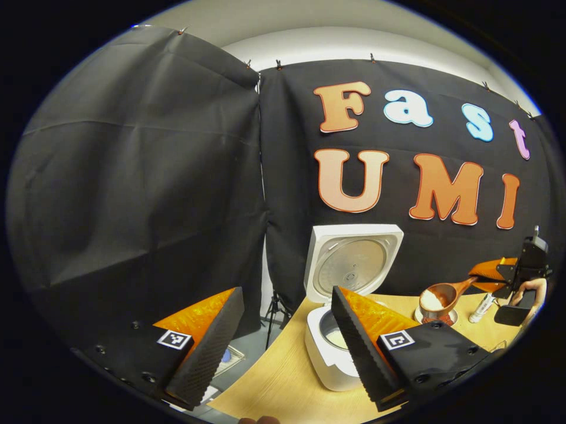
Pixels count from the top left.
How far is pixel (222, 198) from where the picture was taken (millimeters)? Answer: 703 mm
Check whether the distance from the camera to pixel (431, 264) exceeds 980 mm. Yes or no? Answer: no
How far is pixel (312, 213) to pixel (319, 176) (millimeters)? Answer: 208 mm
